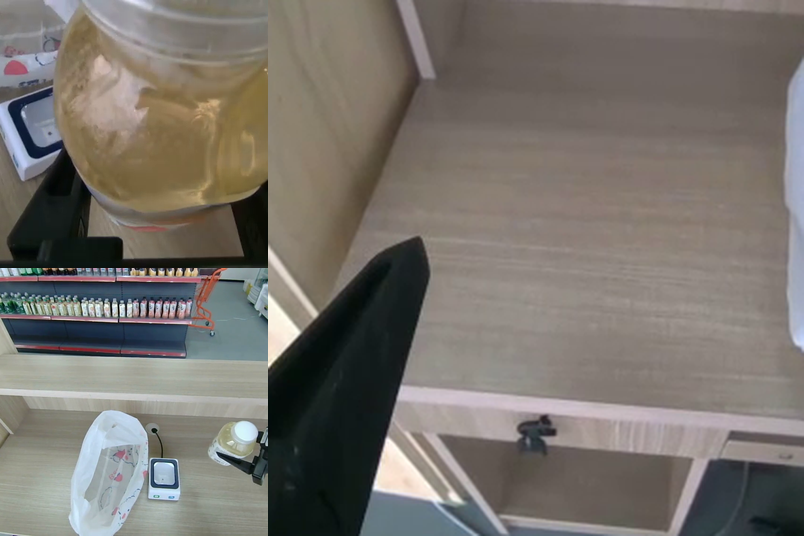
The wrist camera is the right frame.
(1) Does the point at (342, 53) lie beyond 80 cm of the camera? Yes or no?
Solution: No
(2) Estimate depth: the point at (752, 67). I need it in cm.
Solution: Roughly 59.7 cm
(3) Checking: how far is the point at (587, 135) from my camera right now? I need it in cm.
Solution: Roughly 55.8 cm
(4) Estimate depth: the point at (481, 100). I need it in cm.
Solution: Roughly 59.4 cm
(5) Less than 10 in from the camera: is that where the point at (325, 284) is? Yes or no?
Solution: No
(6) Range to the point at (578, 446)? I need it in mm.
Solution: Roughly 524 mm
